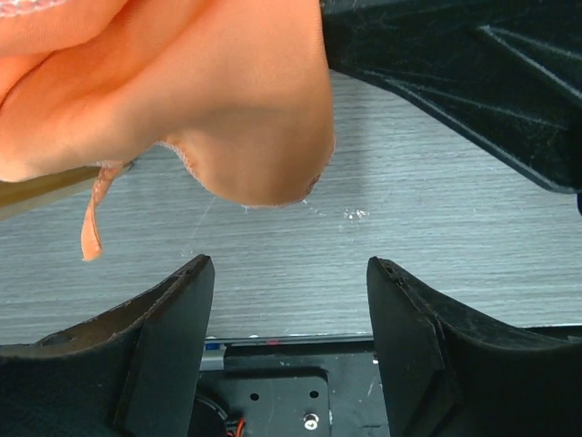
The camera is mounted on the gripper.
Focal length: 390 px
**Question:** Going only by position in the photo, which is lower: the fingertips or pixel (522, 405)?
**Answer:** pixel (522, 405)

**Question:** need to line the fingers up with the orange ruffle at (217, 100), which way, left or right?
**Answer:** left

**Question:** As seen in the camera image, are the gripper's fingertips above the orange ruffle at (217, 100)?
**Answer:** no

